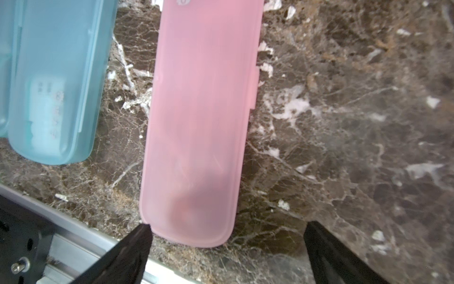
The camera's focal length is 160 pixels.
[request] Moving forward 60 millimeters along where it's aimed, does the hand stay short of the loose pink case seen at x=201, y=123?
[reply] no
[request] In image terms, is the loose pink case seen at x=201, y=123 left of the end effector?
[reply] yes
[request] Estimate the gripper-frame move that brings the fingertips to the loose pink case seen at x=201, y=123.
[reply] left by 17 millimeters, up by 49 millimeters, forward by 42 millimeters
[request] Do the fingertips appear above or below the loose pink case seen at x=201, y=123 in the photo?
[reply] below
